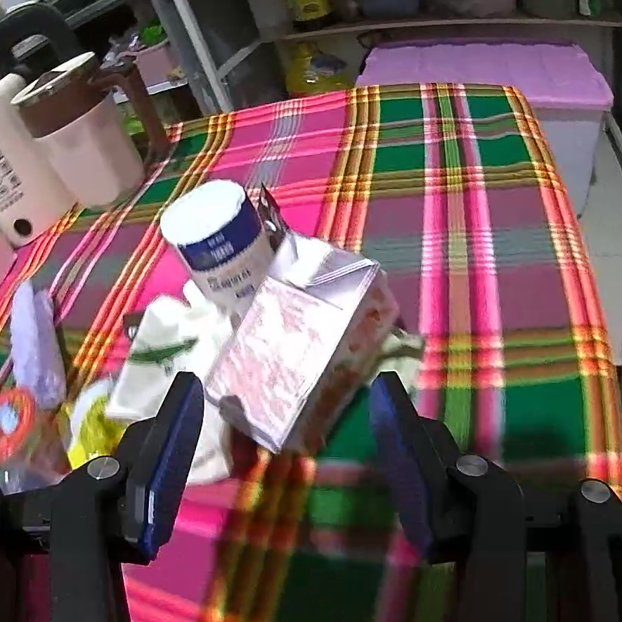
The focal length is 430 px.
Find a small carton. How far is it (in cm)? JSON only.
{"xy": [303, 348], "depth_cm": 13.8}
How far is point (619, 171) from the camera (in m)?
0.854
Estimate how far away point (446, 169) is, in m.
0.270
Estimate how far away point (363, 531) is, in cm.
14.1
